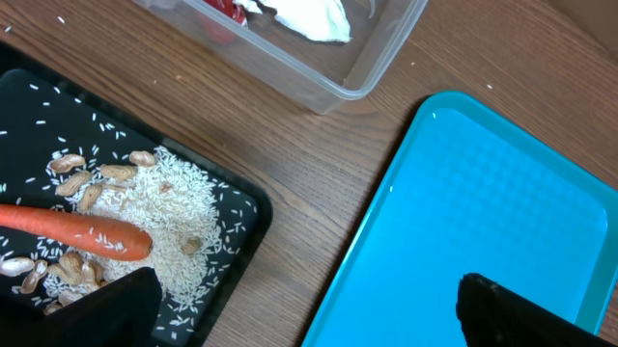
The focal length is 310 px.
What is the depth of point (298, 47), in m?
0.321
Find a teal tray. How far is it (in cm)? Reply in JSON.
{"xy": [488, 207], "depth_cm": 35.1}
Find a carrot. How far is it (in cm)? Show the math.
Pixel: (80, 230)
Edges: (71, 245), (78, 214)
Size in pixels = √((78 - 71)² + (245 - 214)²) = 32 px
Real size ≈ 2.5 cm
Distance from the camera = focal length × real size / size in pixels = 310 × 2.5 / 32 = 24.2 cm
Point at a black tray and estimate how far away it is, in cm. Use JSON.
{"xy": [29, 144], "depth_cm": 26.6}
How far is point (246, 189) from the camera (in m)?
0.295
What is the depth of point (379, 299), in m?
0.318
